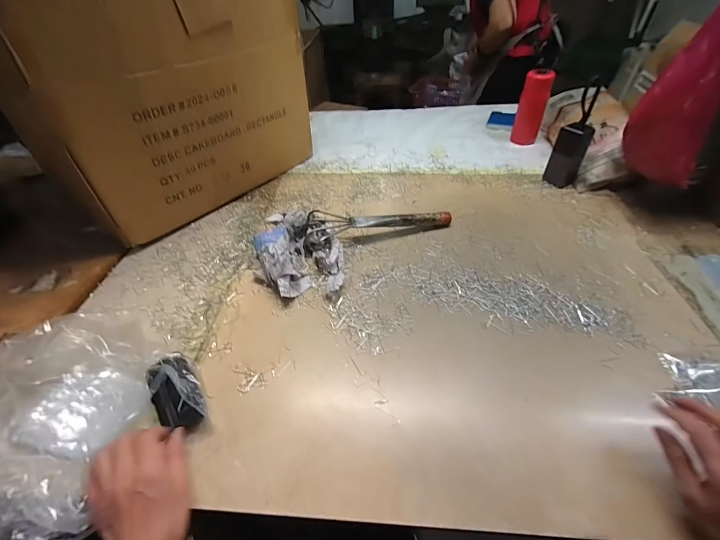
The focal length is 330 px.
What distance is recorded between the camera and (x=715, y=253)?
0.58 m

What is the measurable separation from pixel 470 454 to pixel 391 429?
0.312 ft

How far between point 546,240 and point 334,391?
1.538 ft

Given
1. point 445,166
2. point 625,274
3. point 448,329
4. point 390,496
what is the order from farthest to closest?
1. point 445,166
2. point 625,274
3. point 448,329
4. point 390,496

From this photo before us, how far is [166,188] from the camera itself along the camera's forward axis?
0.64m

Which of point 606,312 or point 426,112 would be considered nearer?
point 606,312

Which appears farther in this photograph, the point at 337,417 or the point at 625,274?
the point at 625,274

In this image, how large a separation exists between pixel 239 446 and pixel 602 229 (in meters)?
0.73

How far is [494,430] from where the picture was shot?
408mm

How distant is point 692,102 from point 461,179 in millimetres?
399

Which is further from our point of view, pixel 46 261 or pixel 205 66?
pixel 46 261

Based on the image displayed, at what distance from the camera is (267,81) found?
0.70 meters

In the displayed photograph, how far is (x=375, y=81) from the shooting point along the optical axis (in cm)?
200.3

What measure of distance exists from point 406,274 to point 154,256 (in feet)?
1.62

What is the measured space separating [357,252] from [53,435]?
1.624 feet

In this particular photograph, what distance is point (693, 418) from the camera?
0.32m

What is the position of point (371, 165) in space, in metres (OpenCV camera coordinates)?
(0.030, -0.275, 0.875)

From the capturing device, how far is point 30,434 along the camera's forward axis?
40.0cm

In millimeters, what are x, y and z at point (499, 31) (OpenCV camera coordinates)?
(482, -822, 1144)

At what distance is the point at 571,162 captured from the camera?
0.73 meters

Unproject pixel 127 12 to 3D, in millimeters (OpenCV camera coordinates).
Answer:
(-328, -363, 467)

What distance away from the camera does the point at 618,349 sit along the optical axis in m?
0.47

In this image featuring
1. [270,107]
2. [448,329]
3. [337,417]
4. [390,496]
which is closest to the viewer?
[390,496]
